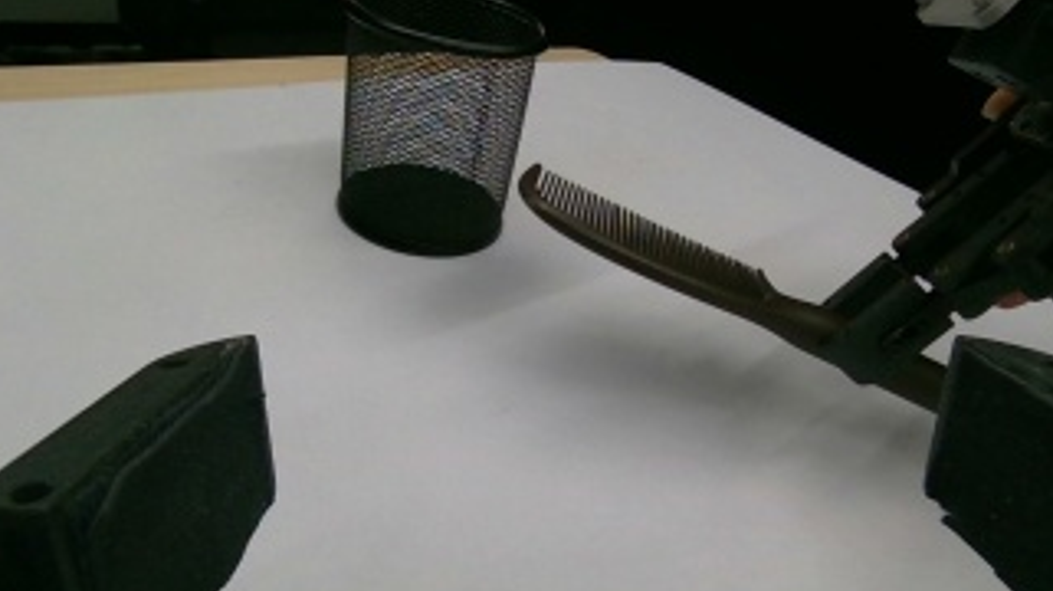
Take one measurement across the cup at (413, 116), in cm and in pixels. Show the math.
Actual span ≈ 7.7 cm
Opposite edges: (346, 116), (523, 116)
Apparent span = 523 - 346 = 177 px
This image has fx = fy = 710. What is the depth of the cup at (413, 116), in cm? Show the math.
Distance = focal length × actual span / apparent span = 710 × 7.7 / 177 = 30.9 cm
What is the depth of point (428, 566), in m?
0.208
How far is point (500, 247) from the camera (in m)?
0.356
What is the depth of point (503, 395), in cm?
27.3
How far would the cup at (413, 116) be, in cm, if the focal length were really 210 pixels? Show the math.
Distance = focal length × actual span / apparent span = 210 × 7.7 / 177 = 9.1 cm
